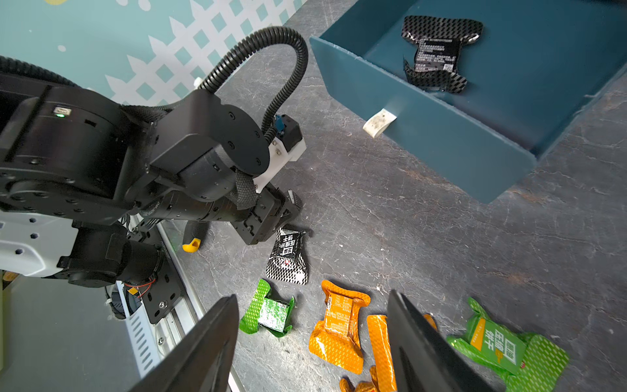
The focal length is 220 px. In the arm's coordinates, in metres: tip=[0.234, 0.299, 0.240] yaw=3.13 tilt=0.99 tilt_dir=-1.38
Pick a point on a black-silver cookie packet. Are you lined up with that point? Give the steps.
Black-silver cookie packet: at (286, 267)
Spot straight below the gripper: (359, 316)
Offset right in the picture ≈ -0.106 m
Offset up in the picture ≈ 0.061 m
Picture right, in the arm's axes = (cos(yaw), sin(yaw)) = (cos(3.13), sin(3.13)) = (-1.000, 0.012)
Picture up, in the arm's axes = (-sin(yaw), cos(yaw)) = (-0.012, -1.000)
Move = offset right × picture right + offset up × picture up = -0.106 × (-1.000, 0.012) + 0.061 × (-0.012, -1.000) = (0.105, -0.062) m
Goal = tip + move = (0.234, 0.299) + (0.105, -0.062) = (0.339, 0.237) m
Distance to move = √(0.105² + (-0.062)²) = 0.122 m
Lined up (within 0.02 m)? 0.122 ≥ 0.02, so no
